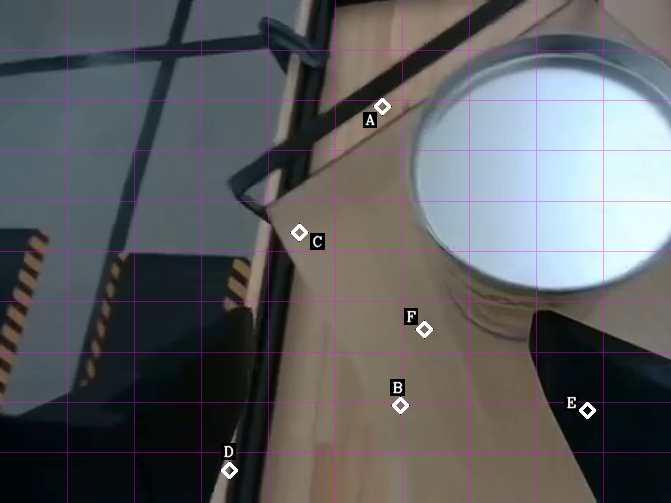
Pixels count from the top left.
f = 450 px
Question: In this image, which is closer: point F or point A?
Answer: point F

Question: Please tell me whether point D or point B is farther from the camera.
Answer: point D

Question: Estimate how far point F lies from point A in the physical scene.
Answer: 26.2 centimetres

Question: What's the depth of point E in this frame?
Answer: 8.3 centimetres

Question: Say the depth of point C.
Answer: 22.8 centimetres

